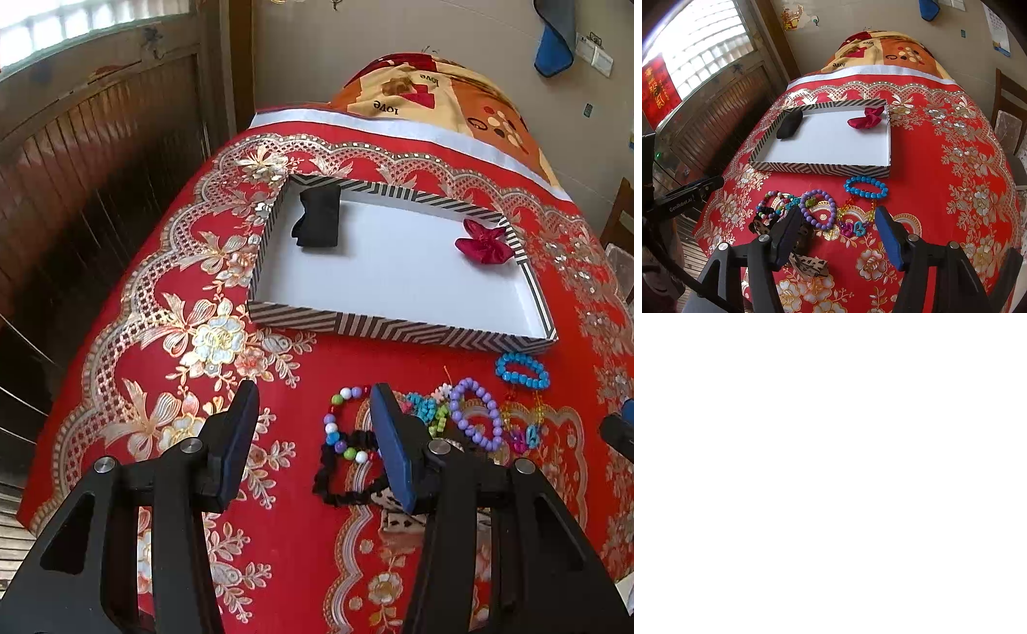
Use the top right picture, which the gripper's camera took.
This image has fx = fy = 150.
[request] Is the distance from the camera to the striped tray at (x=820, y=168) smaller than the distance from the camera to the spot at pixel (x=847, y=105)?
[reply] yes
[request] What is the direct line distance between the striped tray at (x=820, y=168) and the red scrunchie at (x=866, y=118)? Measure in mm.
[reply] 164mm
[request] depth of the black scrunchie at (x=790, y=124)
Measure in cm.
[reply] 38.7cm
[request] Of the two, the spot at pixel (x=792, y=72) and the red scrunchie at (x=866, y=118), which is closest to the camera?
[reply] the red scrunchie at (x=866, y=118)
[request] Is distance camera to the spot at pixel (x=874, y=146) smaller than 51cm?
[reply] yes
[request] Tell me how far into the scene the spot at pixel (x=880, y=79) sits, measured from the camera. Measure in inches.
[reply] 16.3in
